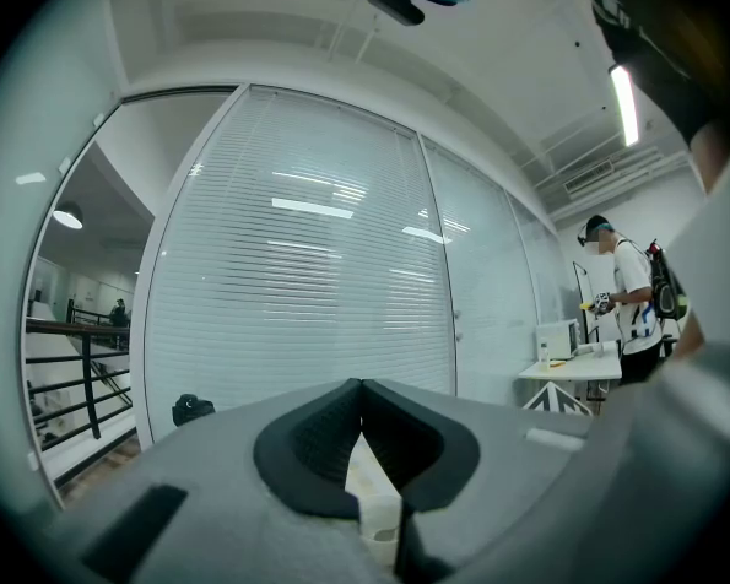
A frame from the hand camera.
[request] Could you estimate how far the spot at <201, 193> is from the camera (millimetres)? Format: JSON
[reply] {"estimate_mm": 423}
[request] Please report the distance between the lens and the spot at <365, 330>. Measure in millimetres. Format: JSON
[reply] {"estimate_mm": 574}
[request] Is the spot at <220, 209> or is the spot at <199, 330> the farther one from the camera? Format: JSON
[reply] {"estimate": "spot at <220, 209>"}
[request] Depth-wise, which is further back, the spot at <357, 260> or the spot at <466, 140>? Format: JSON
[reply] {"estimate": "spot at <466, 140>"}
